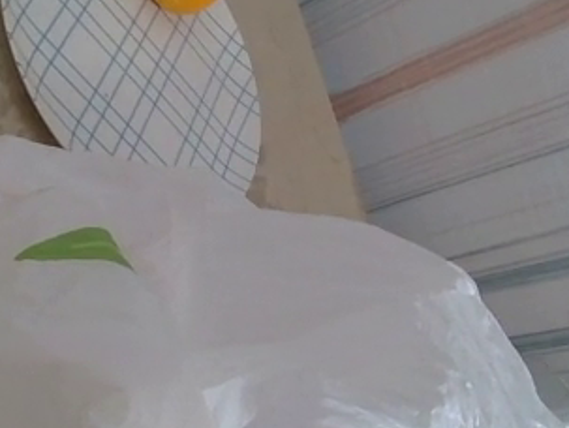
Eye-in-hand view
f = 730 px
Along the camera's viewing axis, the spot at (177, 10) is 0.56 meters out.
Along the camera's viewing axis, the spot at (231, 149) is 0.59 meters out.
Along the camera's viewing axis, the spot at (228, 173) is 0.58 meters out.
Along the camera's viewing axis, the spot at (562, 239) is 0.75 meters out.
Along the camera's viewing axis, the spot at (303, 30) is 0.76 meters out.
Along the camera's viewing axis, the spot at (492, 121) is 0.77 meters out.
